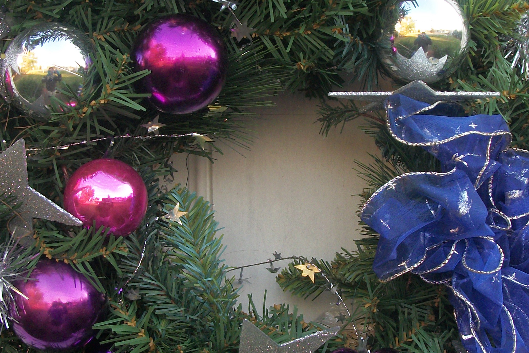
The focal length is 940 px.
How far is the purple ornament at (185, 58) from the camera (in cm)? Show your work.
Endpoints: (179, 13), (179, 114)
Physical span ~ 7.0 cm
Span in the image = 114 - 13 = 101 px
Depth = focal length * physical span / span in the image = 940 * 7.0 / 101 = 65.1 cm
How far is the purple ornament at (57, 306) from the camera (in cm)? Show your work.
Endpoints: (10, 306), (102, 306)
Physical span ~ 6.6 cm
Span in the image = 102 - 10 = 92 px
Depth = focal length * physical span / span in the image = 940 * 6.6 / 92 = 67.4 cm
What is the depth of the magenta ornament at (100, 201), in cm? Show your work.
Endpoints: (63, 196), (147, 196)
Physical span ~ 6.1 cm
Span in the image = 147 - 63 = 84 px
Depth = focal length * physical span / span in the image = 940 * 6.1 / 84 = 68.3 cm
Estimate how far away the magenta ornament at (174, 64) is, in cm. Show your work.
Endpoints: (179, 13), (179, 114)
Physical span ~ 7.1 cm
Span in the image = 114 - 13 = 101 px
Depth = focal length * physical span / span in the image = 940 * 7.1 / 101 = 66.1 cm
